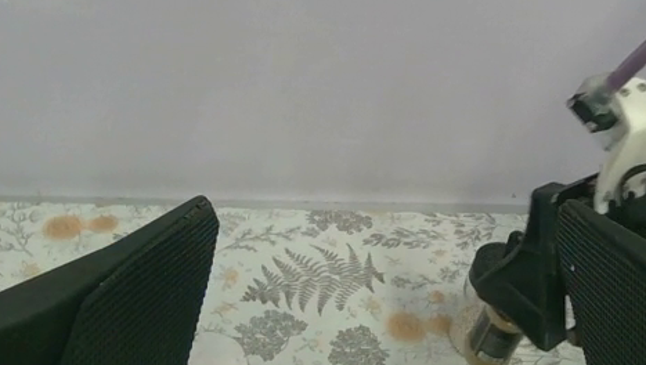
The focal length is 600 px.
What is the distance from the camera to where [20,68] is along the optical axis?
641 millimetres

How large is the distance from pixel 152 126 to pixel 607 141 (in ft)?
1.701

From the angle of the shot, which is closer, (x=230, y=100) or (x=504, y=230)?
(x=230, y=100)

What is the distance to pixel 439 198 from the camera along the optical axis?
0.800 metres

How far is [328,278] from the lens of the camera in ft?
2.192

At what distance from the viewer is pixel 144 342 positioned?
112mm

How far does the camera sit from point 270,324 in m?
0.617

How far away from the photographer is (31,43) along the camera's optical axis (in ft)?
2.048

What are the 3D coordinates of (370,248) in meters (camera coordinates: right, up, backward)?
(0.058, -0.077, -0.713)

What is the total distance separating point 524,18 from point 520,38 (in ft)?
0.081

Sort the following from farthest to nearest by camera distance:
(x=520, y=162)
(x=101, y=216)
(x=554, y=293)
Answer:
(x=520, y=162) → (x=101, y=216) → (x=554, y=293)

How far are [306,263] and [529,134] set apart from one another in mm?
327

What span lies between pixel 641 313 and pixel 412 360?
52.2cm

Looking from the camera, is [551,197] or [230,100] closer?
[551,197]

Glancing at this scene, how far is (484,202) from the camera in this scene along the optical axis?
2.642ft

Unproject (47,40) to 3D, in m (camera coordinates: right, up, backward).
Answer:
(-0.273, 0.143, -0.622)

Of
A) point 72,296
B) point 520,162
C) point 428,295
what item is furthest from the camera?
point 520,162

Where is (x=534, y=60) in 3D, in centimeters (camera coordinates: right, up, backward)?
(25.2, 14.5, -67.4)

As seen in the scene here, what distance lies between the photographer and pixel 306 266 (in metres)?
0.680

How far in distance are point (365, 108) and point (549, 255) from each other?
39.8 centimetres

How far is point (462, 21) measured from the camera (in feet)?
2.088

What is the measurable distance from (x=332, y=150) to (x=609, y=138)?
1.471 ft

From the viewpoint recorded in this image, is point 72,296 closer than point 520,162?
Yes
